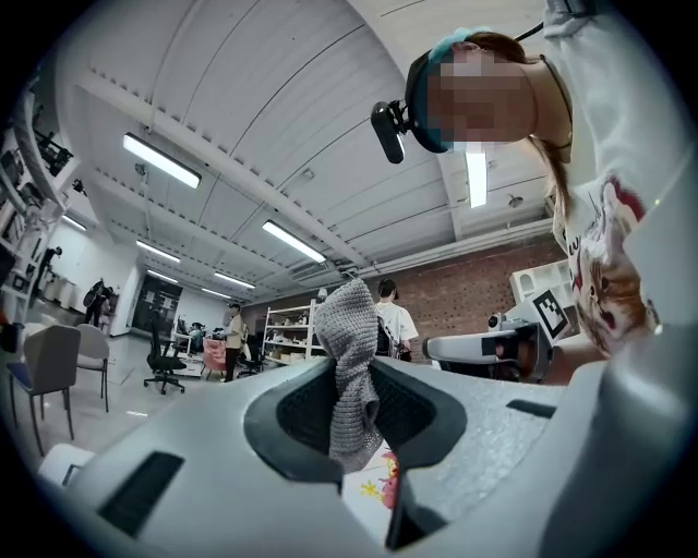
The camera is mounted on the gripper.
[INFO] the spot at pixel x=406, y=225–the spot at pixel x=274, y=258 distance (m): 3.1
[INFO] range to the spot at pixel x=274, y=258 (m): 3.8
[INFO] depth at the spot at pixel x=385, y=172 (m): 1.8
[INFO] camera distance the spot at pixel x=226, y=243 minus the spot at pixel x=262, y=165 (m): 1.4
